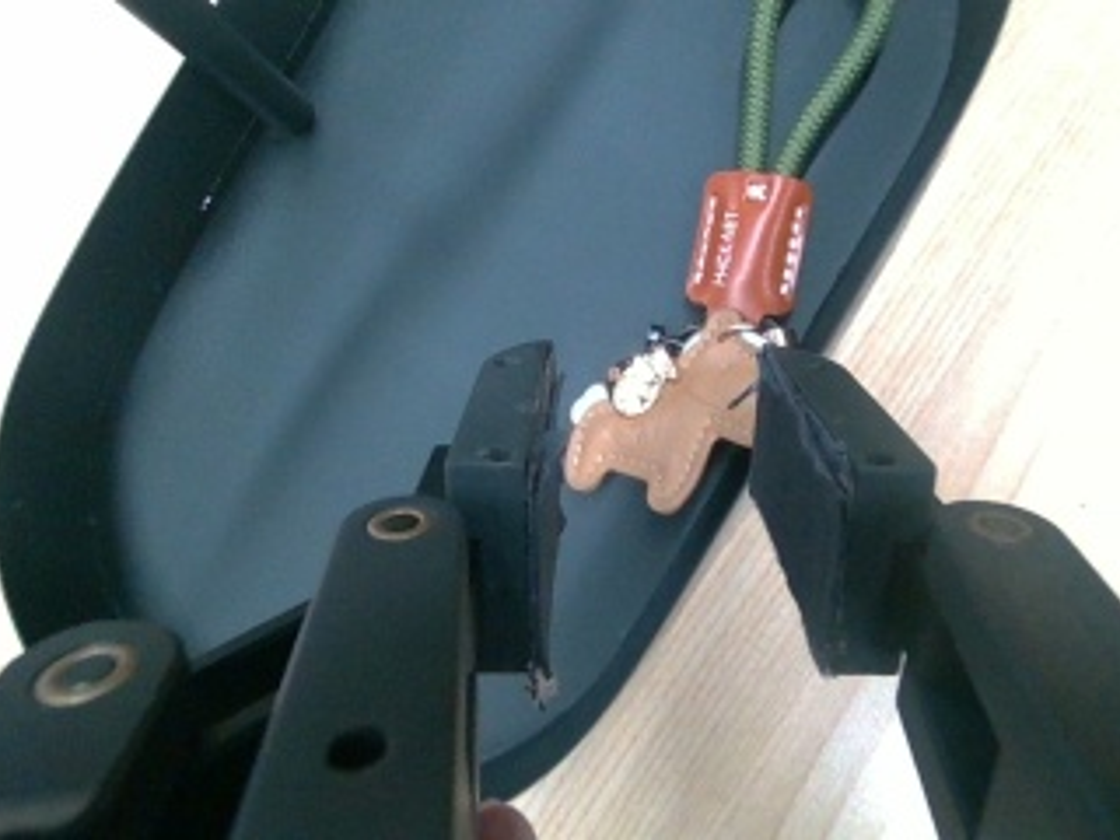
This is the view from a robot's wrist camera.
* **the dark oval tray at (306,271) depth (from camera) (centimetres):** 19.8
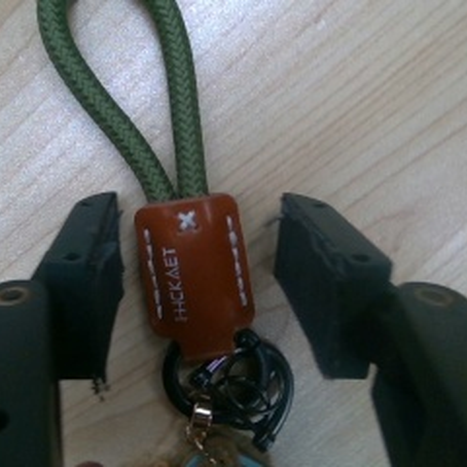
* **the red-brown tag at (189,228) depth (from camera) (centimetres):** 9.9
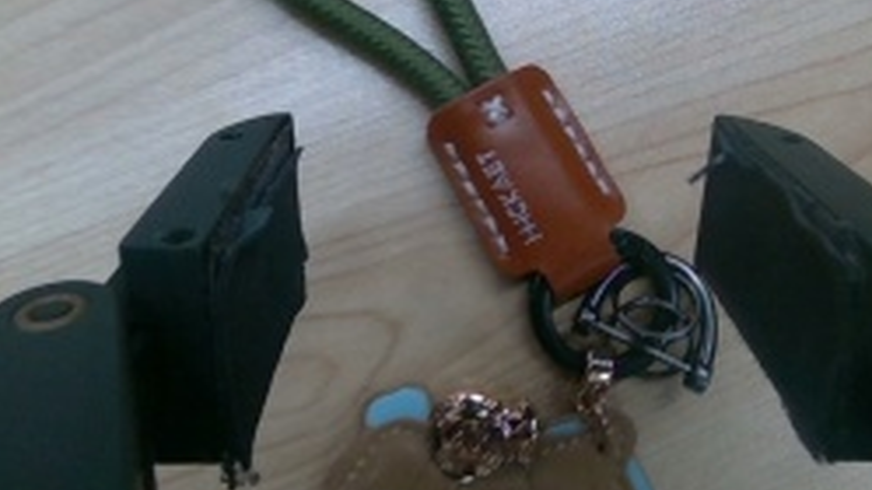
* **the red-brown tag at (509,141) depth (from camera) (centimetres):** 13.4
